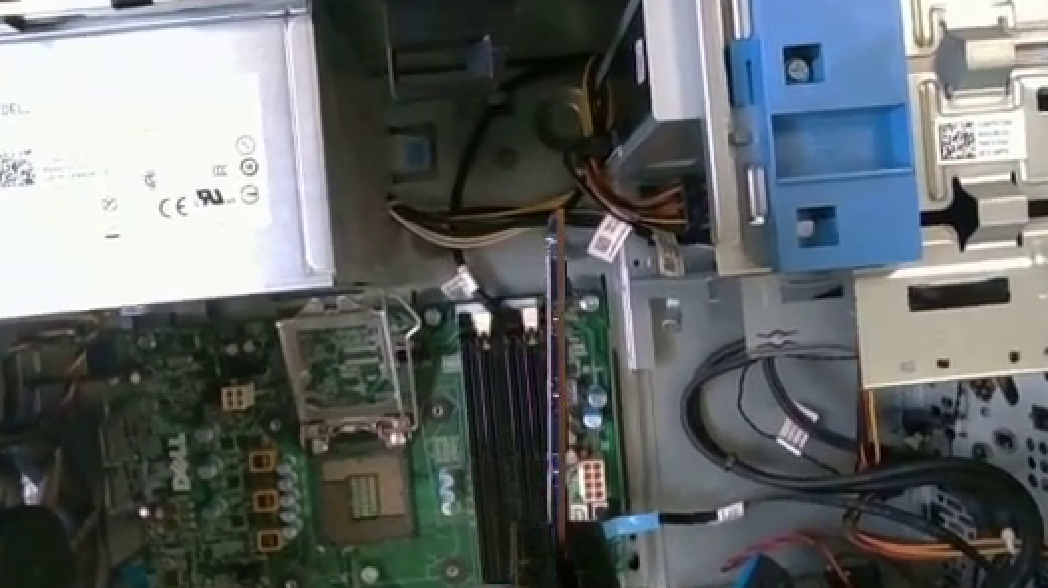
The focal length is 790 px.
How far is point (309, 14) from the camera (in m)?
0.216
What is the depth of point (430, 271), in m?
0.367
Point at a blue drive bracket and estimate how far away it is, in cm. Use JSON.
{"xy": [818, 66], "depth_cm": 20.8}
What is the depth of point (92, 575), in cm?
30.1
